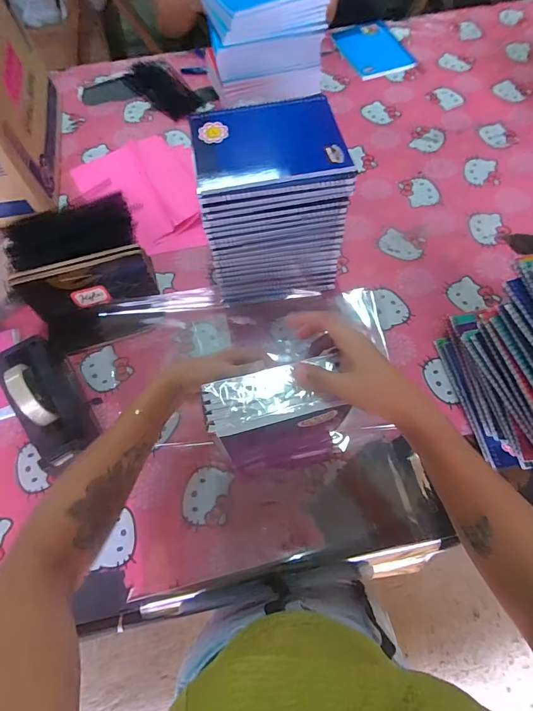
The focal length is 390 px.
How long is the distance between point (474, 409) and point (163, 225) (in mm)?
645

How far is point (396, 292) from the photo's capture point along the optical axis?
69.8 centimetres

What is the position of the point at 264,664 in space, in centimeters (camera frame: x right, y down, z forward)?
(-0.1, 20.5, 26.0)

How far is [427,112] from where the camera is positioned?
912 millimetres

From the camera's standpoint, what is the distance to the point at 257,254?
601mm

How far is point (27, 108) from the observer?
0.76 m

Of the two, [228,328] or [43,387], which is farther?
[228,328]

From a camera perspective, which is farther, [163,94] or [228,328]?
[163,94]

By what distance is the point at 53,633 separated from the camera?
280mm

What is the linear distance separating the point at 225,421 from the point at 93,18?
2421mm

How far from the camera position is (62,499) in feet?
1.15

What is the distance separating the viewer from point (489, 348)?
50.6cm

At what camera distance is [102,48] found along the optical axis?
2005mm

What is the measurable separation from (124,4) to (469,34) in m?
1.75

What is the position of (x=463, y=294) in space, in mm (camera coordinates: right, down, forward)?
(348, -108, 693)

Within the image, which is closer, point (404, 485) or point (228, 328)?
point (404, 485)

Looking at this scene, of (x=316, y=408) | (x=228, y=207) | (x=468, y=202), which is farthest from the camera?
(x=468, y=202)

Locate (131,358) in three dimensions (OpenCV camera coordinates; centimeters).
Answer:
(-22.9, 0.6, 66.5)

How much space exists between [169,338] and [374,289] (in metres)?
0.37

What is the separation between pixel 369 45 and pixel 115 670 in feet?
6.39

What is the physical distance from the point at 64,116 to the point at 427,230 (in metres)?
0.88

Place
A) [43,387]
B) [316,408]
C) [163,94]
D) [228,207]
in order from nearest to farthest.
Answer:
[316,408], [228,207], [43,387], [163,94]

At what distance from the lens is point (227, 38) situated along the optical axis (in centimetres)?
72.4
